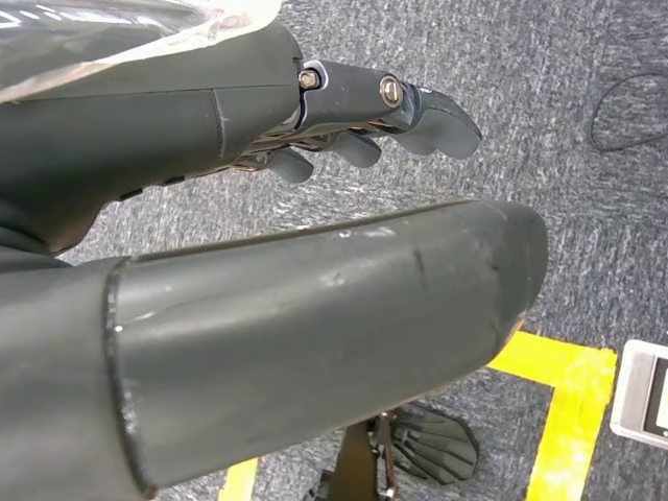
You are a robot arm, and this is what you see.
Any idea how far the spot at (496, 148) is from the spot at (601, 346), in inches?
12.2 inches
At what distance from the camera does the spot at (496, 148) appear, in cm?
66.0 centimetres
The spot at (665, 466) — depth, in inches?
20.4 inches
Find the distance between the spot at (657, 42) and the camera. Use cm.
56.6 centimetres
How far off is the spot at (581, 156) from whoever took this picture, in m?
0.600 metres
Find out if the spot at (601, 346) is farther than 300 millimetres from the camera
Yes
